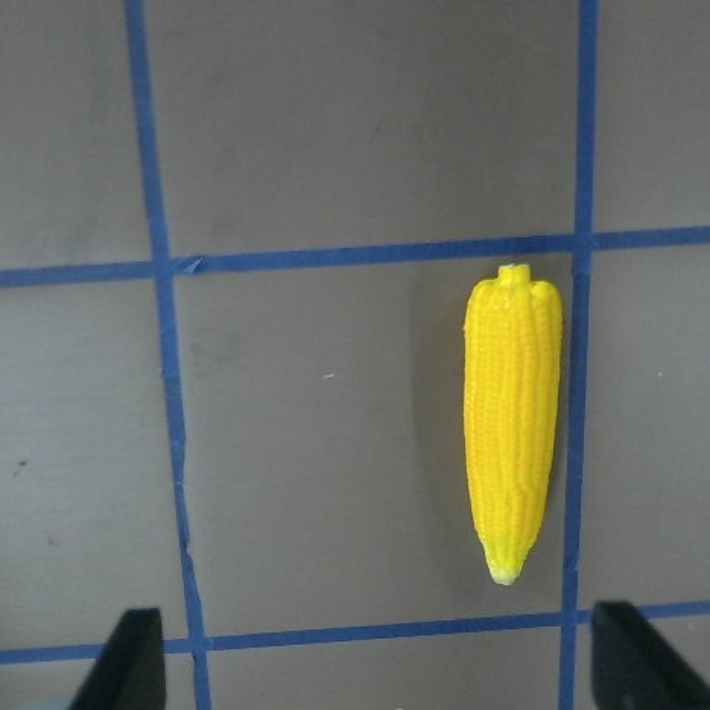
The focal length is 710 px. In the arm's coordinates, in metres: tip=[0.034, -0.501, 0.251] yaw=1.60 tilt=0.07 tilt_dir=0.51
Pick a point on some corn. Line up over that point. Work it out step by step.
Corn: pixel (511, 330)
Going straight down, the gripper lands at: (329, 393)
Error right in the picture ≈ 0.091 m
Error up in the picture ≈ 0.040 m
Picture right, in the arm's axes = (cos(yaw), sin(yaw)) = (cos(1.60), sin(1.60)) = (-0.029, 1.000)
Picture up, in the arm's axes = (-sin(yaw), cos(yaw)) = (-1.000, -0.029)
Move = error right * picture right + error up * picture up = 0.091 * (-0.029, 1.000) + 0.040 * (-1.000, -0.029) = (-0.043, 0.090) m
Target = tip + move = (0.034, -0.501) + (-0.043, 0.090) = (-0.009, -0.411) m
Distance to move = sqrt((-0.043)^2 + 0.090^2) = 0.100 m
Lined up to begin with (within 0.02 m)? 0.100 >= 0.02, so no
